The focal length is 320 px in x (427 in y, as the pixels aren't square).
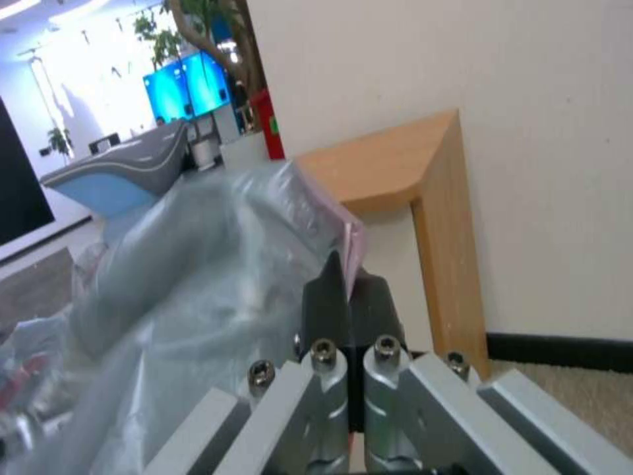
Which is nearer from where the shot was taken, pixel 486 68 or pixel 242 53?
pixel 486 68

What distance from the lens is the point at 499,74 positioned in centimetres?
56.4

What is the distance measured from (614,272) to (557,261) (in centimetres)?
8.7

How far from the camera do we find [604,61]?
498mm

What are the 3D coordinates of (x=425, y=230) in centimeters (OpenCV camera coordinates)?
(11.9, -0.8, 35.2)

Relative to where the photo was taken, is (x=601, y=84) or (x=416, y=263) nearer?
(x=416, y=263)

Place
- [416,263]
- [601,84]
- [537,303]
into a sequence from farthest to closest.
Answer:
[537,303] > [601,84] > [416,263]

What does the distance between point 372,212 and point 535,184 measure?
0.424 meters

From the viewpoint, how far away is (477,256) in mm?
691

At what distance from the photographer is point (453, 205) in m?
0.478

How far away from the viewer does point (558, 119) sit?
1.801ft

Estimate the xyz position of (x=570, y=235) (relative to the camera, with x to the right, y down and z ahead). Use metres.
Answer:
(0.478, -0.006, 0.602)

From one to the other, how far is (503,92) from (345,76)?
30.5 cm

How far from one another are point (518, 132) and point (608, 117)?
12.5cm

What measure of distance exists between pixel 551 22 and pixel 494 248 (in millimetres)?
320

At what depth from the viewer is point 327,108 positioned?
2.403ft

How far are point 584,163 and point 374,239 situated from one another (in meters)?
0.442

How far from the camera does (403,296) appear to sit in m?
0.398

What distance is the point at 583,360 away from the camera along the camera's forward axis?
66.1cm

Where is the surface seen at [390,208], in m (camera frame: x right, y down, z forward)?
(0.079, -0.026, 0.349)

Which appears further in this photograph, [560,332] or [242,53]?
[242,53]

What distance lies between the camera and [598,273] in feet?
1.978

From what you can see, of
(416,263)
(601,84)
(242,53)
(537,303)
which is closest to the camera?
(416,263)
